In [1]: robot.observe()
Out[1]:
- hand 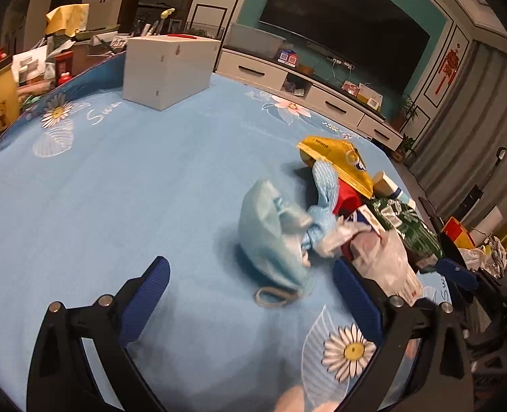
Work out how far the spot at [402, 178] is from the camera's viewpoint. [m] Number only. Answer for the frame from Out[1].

1.82

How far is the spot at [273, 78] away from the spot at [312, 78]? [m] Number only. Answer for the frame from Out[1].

0.35

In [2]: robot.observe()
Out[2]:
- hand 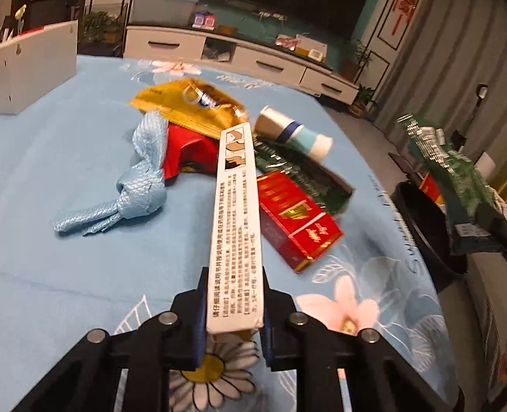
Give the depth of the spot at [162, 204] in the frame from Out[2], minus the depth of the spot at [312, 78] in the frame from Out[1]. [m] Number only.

-1.34

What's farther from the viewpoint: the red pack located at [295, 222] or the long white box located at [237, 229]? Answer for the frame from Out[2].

red pack

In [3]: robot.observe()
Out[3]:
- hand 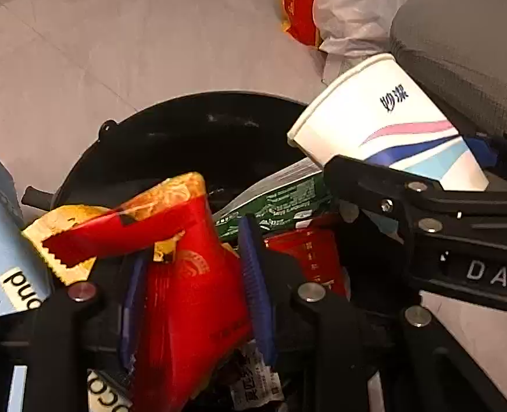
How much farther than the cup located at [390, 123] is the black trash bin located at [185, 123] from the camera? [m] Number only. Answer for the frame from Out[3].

0.10

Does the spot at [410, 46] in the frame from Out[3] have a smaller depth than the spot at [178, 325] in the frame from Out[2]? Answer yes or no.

No

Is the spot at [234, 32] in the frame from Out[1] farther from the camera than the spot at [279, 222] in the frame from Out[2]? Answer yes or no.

Yes

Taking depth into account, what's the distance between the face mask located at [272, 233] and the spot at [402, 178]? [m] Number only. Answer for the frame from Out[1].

2.36

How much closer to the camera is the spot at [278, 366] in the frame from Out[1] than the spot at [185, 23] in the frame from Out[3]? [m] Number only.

0.95

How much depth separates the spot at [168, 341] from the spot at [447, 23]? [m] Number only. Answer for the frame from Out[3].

0.40

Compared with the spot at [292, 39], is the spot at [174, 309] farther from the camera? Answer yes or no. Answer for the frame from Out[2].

No

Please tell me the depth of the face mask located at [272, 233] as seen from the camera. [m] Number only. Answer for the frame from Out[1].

0.13

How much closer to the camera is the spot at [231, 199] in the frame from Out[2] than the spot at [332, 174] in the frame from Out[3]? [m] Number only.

0.03

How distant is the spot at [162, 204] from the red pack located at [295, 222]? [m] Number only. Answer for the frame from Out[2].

0.11

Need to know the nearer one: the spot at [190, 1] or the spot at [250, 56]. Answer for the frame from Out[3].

spot at [250, 56]

